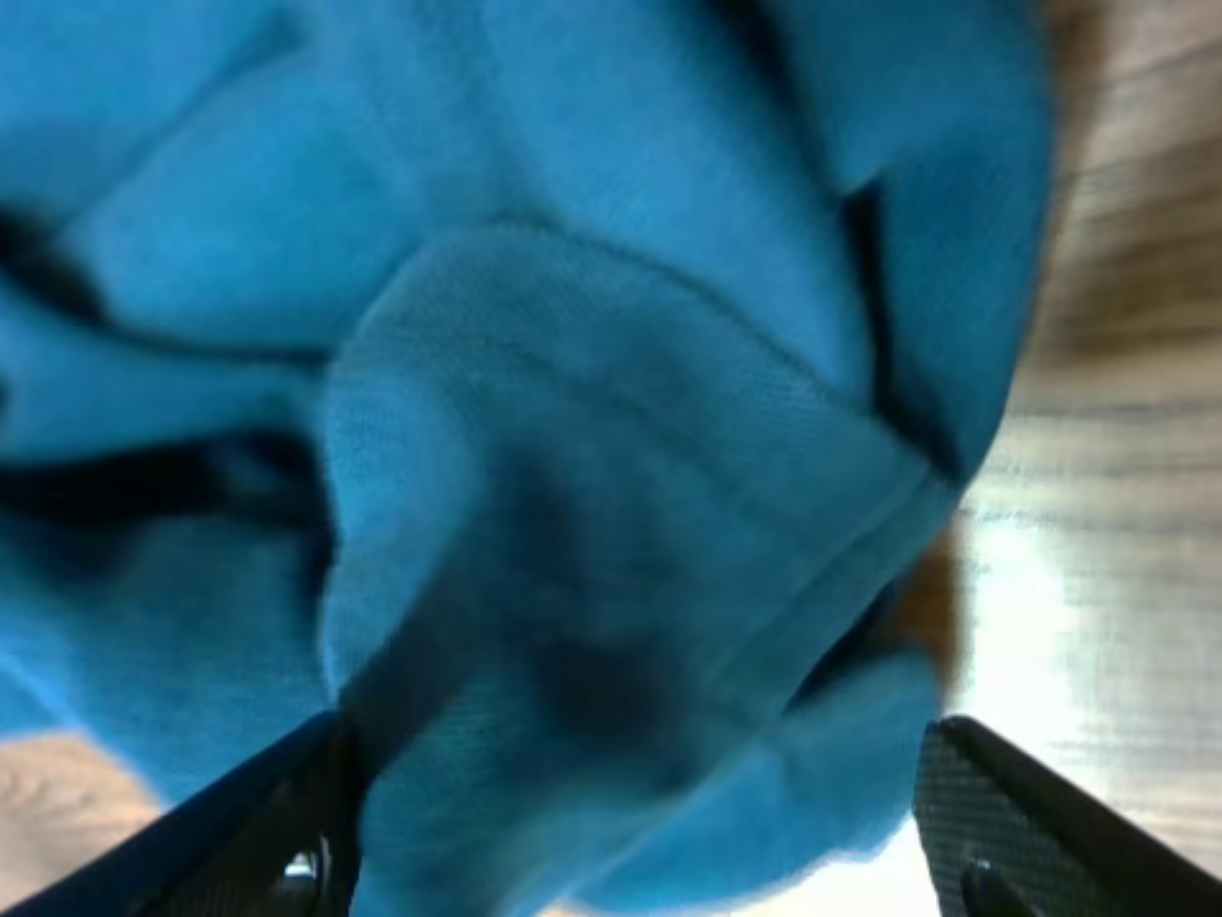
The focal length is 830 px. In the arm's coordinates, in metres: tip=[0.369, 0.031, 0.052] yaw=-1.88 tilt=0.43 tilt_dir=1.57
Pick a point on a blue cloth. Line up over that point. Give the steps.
Blue cloth: at (426, 332)
Where the gripper would land: (682, 678)
Gap right in the picture ≈ -0.041 m
Gap up in the picture ≈ 0.036 m
Picture right, in the arm's axes = (cos(yaw), sin(yaw)) = (cos(-1.88), sin(-1.88)) = (-0.304, -0.953)
Picture up, in the arm's axes = (-sin(yaw), cos(yaw)) = (0.953, -0.304)
Move = gap right · picture right + gap up · picture up = -0.041 · (-0.304, -0.953) + 0.036 · (0.953, -0.304) = (0.047, 0.028) m
Goal = tip + move = (0.369, 0.031) + (0.047, 0.028) = (0.416, 0.059) m
Length of the move = √(0.047² + 0.028²) = 0.055 m
Already lined up (within 0.02 m)? 0.055 ≥ 0.02, so no
